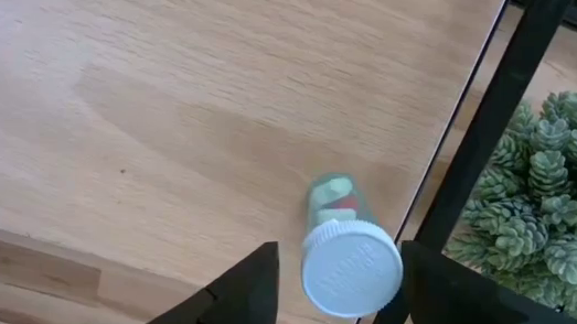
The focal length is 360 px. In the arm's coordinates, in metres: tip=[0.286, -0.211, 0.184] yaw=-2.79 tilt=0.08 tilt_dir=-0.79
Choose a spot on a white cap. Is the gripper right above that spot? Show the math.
White cap: pixel (351, 267)
Going straight down, the gripper lands at: (346, 254)
Offset right in the image ≈ -0.001 m
Offset up in the image ≈ 0.004 m
Image right, in the arm's axes = (cos(yaw), sin(yaw)) = (cos(-2.79), sin(-2.79)) = (-0.939, -0.344)
Image up, in the arm's axes = (-sin(yaw), cos(yaw)) = (0.344, -0.939)
Move = offset right * image right + offset up * image up = -0.001 * (-0.939, -0.344) + 0.004 * (0.344, -0.939) = (0.002, -0.003) m
Target = tip + move = (0.286, -0.211) + (0.002, -0.003) = (0.288, -0.214) m
Distance to move = sqrt(0.002^2 + (-0.003)^2) = 0.004 m
Lined up (within 0.02 m)? 0.004 < 0.02, so yes
